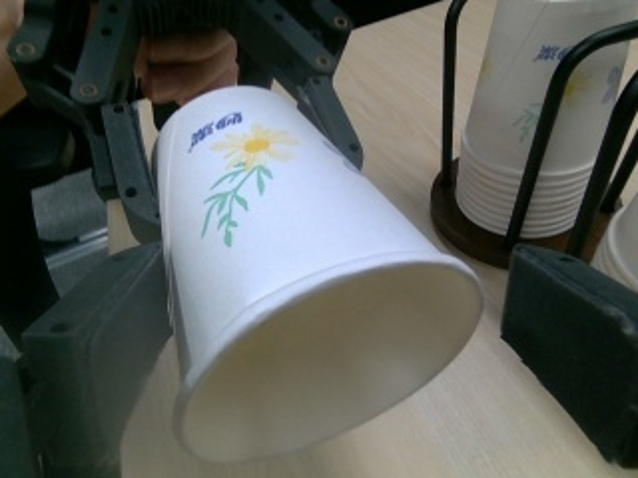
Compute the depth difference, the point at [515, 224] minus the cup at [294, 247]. 16.5 cm
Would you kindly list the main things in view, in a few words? Paper cups, black wire rack, gripper parts, hand, table
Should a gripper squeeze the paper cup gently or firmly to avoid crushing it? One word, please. Gently
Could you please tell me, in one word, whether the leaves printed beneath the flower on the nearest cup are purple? Green
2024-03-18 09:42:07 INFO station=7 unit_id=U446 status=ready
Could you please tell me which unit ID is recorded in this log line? The unit ID recorded in the log line is U446.
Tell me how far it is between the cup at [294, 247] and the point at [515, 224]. 19.7 cm
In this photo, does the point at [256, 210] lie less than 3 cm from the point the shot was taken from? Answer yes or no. No
